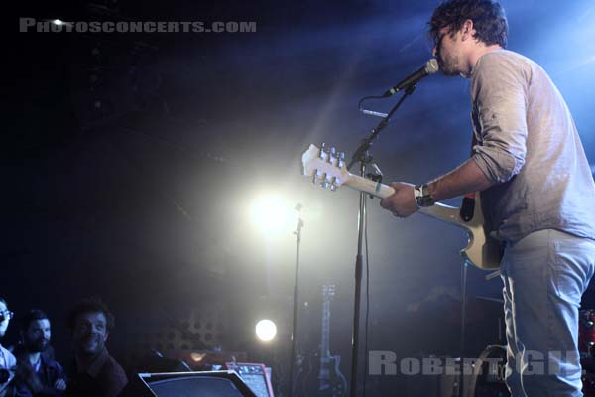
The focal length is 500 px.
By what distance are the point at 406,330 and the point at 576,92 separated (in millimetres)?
4169

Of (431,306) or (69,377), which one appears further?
(431,306)

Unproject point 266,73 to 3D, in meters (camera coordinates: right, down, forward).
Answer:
(-0.40, -1.61, 6.45)

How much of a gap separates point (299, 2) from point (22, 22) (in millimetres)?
2907

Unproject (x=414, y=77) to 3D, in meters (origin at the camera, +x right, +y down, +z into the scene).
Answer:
(0.67, -0.69, 2.86)

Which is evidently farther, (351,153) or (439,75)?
(351,153)

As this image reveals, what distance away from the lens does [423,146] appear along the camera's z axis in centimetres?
769

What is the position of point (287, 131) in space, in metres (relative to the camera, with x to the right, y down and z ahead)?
(-0.16, -1.00, 7.45)

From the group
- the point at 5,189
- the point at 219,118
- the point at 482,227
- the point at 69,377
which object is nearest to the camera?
the point at 482,227

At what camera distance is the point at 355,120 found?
732 centimetres

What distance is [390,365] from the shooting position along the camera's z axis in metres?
7.13

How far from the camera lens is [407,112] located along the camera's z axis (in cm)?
705

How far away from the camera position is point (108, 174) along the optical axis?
253 inches

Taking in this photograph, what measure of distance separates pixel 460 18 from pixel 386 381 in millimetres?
6225

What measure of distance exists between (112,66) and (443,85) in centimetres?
398

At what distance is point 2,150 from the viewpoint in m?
5.77

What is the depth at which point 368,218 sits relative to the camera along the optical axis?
859 cm

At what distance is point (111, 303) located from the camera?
647 cm

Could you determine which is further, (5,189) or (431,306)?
(431,306)

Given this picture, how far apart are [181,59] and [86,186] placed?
2.02m

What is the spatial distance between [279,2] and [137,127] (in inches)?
97.1

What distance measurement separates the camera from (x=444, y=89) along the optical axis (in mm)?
6465

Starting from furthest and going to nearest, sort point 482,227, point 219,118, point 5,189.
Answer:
point 219,118 → point 5,189 → point 482,227
